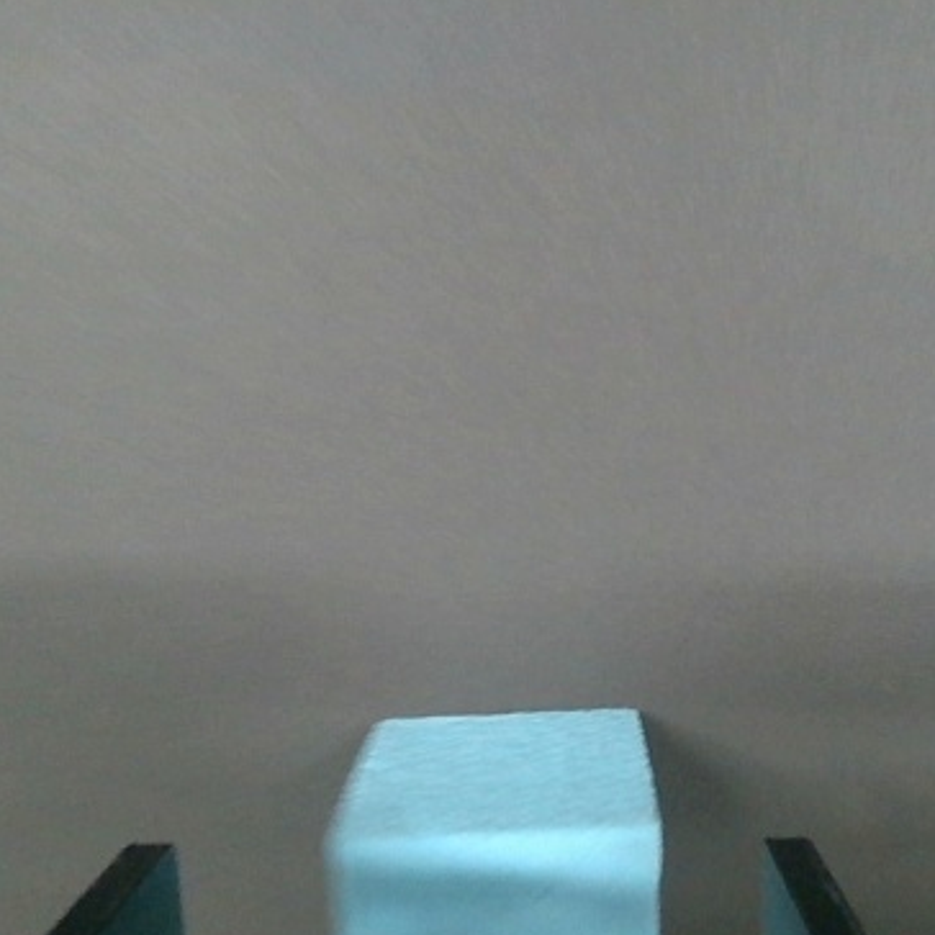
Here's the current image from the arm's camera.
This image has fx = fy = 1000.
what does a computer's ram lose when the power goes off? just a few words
the data stored in it
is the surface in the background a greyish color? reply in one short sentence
yes, the background surface is grey.
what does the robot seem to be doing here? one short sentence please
it seems to be lining up its open gripper to grab a block.
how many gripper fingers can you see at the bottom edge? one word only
two
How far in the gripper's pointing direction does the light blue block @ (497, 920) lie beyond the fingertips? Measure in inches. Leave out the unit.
0.3
